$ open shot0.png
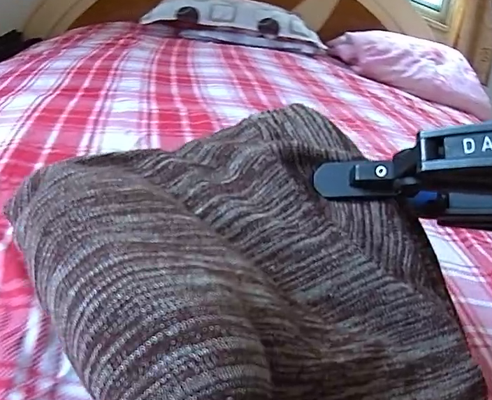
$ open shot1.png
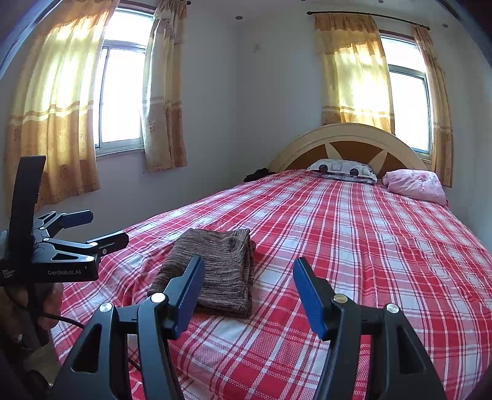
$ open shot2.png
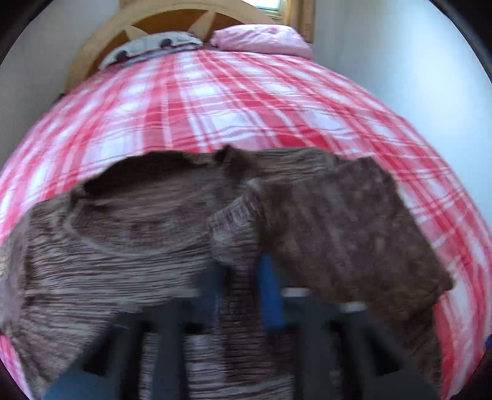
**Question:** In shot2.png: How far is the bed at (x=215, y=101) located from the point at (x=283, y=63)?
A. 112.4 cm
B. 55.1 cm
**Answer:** B

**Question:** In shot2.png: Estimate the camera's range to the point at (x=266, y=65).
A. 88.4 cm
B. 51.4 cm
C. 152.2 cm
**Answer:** B

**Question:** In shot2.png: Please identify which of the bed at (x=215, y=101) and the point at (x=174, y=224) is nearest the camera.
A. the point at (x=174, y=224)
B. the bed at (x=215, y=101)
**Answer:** A

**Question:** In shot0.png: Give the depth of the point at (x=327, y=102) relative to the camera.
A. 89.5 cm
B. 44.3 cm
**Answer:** A

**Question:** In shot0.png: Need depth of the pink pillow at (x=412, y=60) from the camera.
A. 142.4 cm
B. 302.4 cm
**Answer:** A

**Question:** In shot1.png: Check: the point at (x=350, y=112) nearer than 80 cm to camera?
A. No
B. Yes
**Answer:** A

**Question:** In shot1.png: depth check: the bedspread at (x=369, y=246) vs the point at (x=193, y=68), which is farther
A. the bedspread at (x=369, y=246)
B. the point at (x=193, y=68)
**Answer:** B

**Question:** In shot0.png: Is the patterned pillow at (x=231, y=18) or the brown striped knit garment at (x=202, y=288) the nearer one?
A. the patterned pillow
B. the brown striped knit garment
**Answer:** B

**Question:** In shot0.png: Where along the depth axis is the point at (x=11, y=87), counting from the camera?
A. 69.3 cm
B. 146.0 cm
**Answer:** A

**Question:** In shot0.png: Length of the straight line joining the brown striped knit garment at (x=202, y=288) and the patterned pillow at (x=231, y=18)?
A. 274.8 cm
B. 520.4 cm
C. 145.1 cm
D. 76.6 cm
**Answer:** C

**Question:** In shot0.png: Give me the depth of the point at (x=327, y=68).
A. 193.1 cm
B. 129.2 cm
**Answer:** B

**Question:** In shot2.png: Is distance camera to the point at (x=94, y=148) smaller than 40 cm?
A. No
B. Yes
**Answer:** B

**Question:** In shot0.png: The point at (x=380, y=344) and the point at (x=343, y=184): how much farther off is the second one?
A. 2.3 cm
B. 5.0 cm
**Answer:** B

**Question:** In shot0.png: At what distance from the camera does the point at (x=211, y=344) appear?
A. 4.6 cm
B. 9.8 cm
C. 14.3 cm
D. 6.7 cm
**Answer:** B

